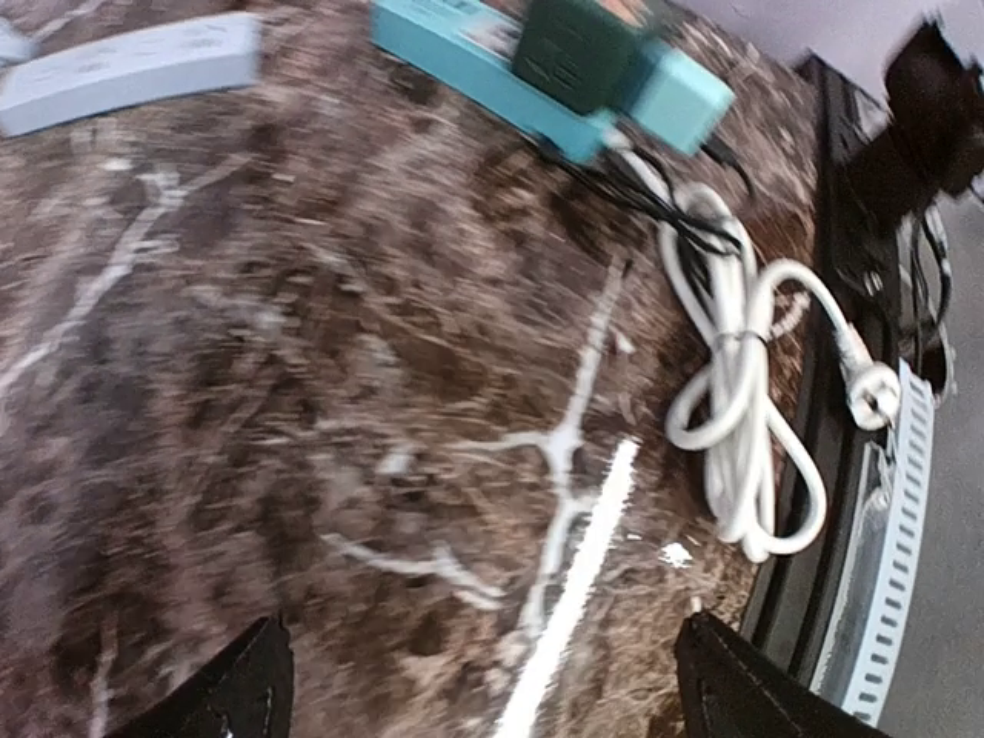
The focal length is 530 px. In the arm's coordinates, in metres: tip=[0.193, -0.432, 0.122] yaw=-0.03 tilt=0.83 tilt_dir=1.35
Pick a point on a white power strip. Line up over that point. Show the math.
White power strip: pixel (203, 54)
Where the gripper would land: (436, 615)
Error right in the image ≈ -0.139 m
Error up in the image ≈ 0.258 m
Image right, in the arm's axes = (cos(yaw), sin(yaw)) = (cos(-0.03), sin(-0.03)) = (1.000, -0.030)
Image up, in the arm's axes = (-sin(yaw), cos(yaw)) = (0.030, 1.000)
Move = error right × image right + error up × image up = -0.139 × (1.000, -0.030) + 0.258 × (0.030, 1.000) = (-0.131, 0.262) m
New position = tip + move = (0.193, -0.432) + (-0.131, 0.262) = (0.062, -0.170) m
Distance to move = √((-0.131)² + 0.262²) = 0.293 m
Lined up to begin with (within 0.02 m)? 0.293 ≥ 0.02, so no
